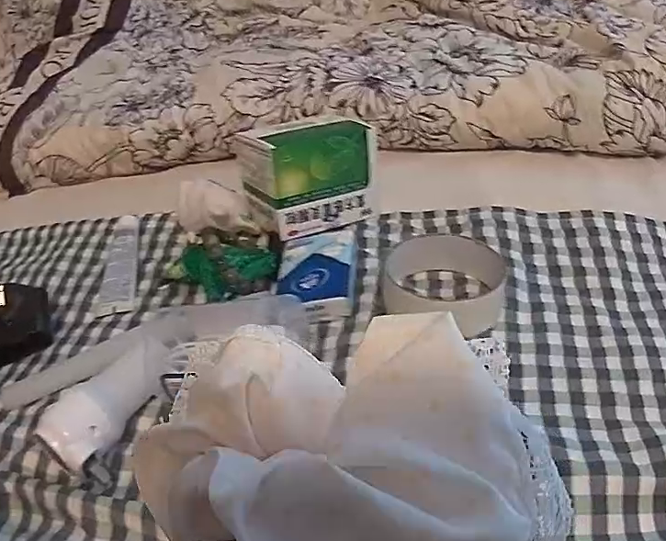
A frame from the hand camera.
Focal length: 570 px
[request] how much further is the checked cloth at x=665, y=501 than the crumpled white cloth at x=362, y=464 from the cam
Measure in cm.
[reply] ~15.6 centimetres
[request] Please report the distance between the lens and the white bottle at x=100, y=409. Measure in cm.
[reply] ~30.0 centimetres
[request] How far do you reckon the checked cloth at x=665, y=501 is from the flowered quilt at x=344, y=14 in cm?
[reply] ~72.8 centimetres
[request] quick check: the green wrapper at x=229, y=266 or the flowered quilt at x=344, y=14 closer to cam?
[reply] the green wrapper
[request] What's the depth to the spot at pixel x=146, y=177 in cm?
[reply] ~60.8 centimetres
